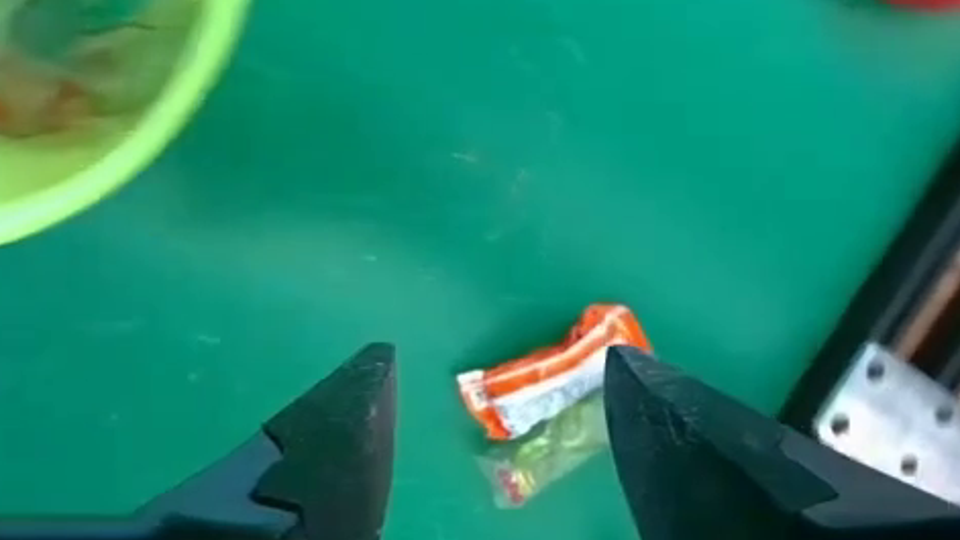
Depth of the green cup seen at (11, 72) from the viewer (centimeters)? Format: JSON

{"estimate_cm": 19.1}

Depth of the red-orange candy seen at (551, 380) from the viewer (centimeters)? Format: JSON

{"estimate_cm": 27.3}

do i go right to grab the green cup seen at (11, 72)? Format: JSON

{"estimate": false}

